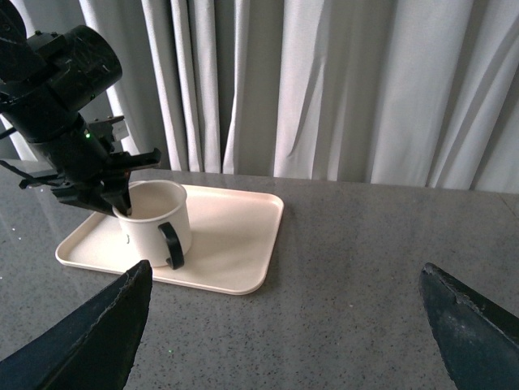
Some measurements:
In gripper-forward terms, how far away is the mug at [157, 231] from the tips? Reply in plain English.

Around 242 mm forward.

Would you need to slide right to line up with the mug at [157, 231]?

nope

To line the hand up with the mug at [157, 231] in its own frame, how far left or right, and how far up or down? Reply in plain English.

You'd move 132 mm left and 159 mm down.

